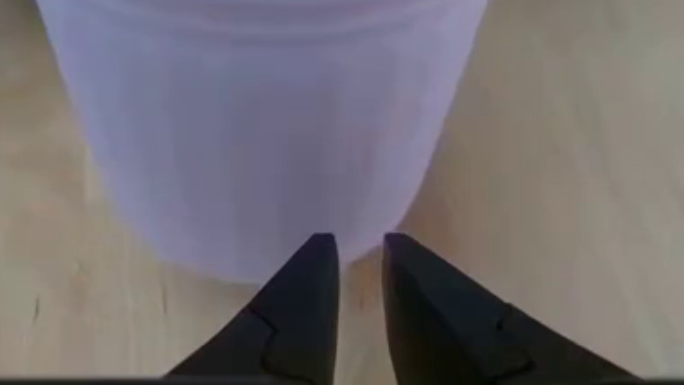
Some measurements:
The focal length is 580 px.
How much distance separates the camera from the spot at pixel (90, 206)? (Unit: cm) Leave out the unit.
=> 17.8
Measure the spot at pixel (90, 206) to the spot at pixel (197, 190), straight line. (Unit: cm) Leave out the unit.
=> 8.7
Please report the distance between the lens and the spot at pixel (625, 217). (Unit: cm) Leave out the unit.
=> 15.8
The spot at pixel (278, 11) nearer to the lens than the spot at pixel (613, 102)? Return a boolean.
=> True
